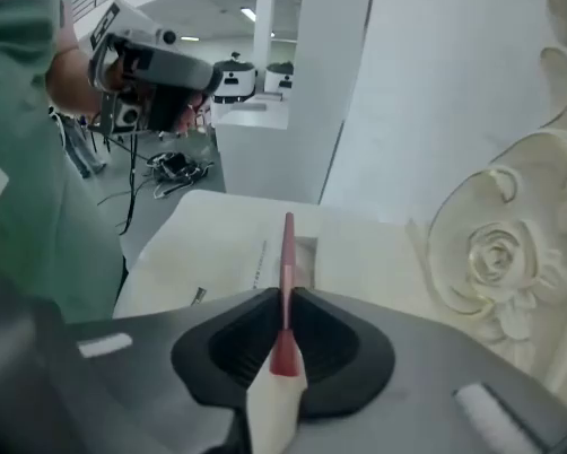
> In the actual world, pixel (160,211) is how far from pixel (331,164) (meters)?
about 1.31 meters
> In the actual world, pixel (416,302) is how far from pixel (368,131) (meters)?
about 0.45 meters
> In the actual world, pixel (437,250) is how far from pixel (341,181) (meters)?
about 0.56 meters
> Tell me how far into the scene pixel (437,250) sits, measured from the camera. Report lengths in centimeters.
about 14 centimeters
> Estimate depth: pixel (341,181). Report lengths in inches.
about 26 inches
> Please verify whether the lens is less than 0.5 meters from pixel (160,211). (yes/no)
no
